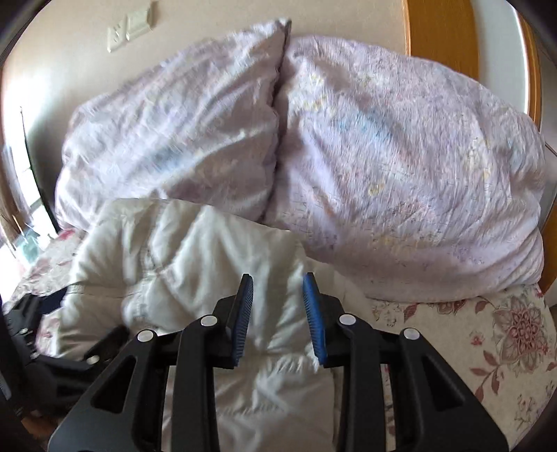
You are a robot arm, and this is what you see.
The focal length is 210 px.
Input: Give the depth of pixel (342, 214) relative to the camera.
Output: 0.24 m.
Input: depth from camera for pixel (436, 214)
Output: 0.20 m.
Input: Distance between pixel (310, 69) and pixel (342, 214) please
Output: 0.19 m.
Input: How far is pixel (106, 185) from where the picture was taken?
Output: 0.30 m.
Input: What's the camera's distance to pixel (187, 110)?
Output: 0.24 m.
